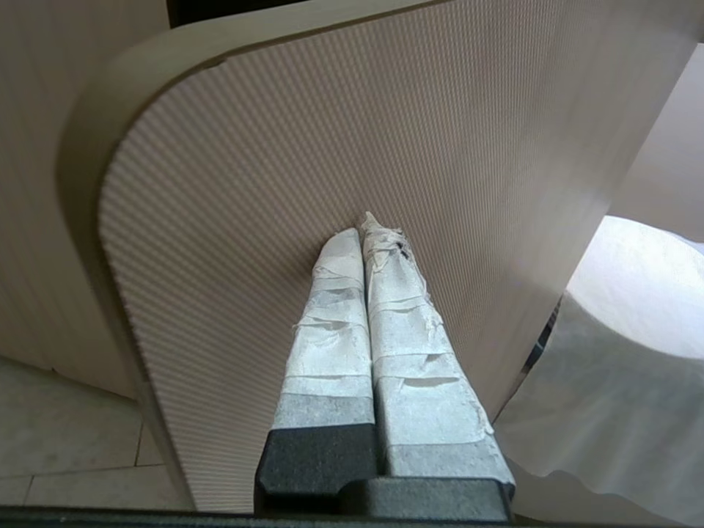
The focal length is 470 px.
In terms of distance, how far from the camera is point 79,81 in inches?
18.37

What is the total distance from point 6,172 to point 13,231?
0.12 m

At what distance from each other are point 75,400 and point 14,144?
63.2cm

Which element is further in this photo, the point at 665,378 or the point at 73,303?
the point at 73,303

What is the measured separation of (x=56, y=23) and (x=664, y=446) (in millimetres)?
851

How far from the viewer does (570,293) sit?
1.948ft

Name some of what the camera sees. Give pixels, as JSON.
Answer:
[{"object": "open door", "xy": [321, 182]}]

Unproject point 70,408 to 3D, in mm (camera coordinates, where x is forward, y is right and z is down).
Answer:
(954, -595, 307)

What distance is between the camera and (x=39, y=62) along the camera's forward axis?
1.519 feet

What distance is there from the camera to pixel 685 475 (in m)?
0.65

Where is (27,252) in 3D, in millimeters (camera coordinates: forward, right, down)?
(697, -504, -18)

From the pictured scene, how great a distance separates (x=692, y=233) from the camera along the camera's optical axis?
0.79m

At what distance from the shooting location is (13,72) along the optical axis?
0.48 m

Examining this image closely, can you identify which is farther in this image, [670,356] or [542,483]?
[542,483]

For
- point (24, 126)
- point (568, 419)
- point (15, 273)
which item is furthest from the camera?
point (15, 273)

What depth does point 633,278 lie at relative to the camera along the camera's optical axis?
630 mm

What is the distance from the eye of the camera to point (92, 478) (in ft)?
2.81

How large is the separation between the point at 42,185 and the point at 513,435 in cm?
72.8
